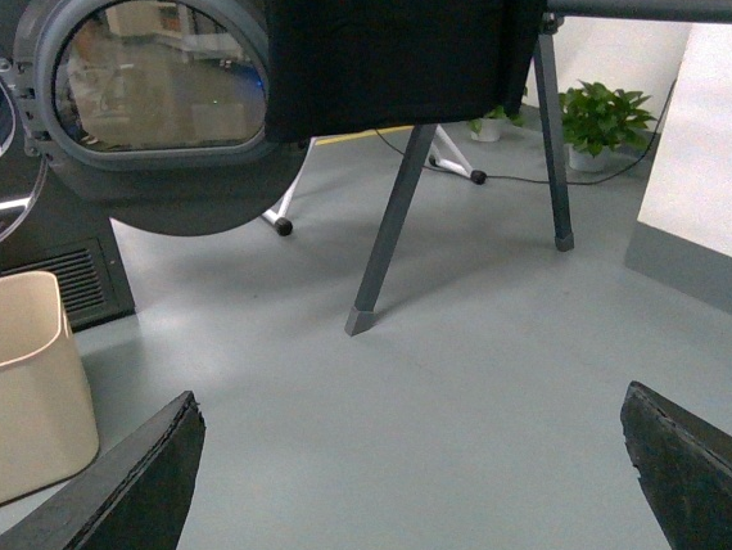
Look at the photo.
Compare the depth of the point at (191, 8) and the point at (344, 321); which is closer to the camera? point at (191, 8)
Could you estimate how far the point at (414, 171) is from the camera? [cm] 94.8
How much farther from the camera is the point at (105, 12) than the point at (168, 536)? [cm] 66.5
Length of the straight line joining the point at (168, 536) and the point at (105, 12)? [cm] 86.7
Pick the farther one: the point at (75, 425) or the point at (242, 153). point at (242, 153)
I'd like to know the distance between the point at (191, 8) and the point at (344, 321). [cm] 62.8
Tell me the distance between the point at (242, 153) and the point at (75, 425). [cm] 49.3
